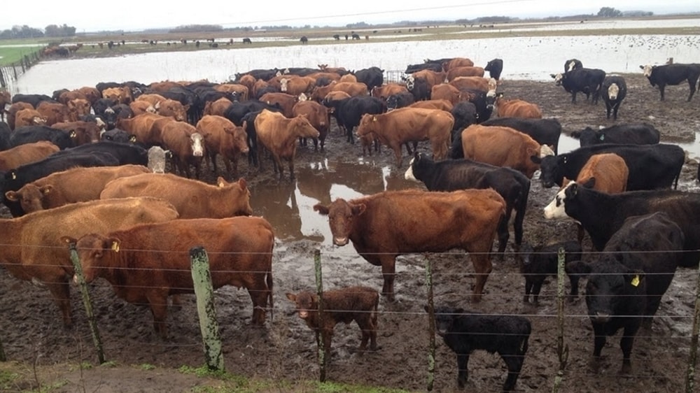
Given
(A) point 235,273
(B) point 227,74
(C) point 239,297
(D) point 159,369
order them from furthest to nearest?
(B) point 227,74 > (C) point 239,297 > (A) point 235,273 > (D) point 159,369

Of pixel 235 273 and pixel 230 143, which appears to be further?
pixel 230 143

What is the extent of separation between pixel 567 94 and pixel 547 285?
19282 mm

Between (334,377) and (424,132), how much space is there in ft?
32.2

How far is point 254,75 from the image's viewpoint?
3105cm

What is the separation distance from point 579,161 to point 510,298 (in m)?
4.58

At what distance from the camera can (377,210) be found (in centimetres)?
742

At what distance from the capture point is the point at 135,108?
773 inches

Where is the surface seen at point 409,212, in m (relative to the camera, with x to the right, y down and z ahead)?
(0.90, 0.24, 7.34)

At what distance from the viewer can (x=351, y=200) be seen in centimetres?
753

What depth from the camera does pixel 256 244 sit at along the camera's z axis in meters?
6.41

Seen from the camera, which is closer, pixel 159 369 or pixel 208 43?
pixel 159 369

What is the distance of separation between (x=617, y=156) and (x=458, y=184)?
10.6 feet

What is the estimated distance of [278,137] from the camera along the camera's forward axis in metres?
13.8

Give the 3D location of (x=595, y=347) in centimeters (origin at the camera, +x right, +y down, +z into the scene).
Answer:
(289, 178, 575)

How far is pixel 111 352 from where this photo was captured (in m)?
6.19

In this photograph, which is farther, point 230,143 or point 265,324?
point 230,143

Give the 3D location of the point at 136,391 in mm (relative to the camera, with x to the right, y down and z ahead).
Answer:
(-2051, 1876, 4699)

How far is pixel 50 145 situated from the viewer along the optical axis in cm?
1261

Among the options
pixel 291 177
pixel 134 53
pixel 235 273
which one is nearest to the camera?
pixel 235 273

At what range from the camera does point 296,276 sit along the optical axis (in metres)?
8.34

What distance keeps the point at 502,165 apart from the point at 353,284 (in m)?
5.44

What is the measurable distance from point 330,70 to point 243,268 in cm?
2589
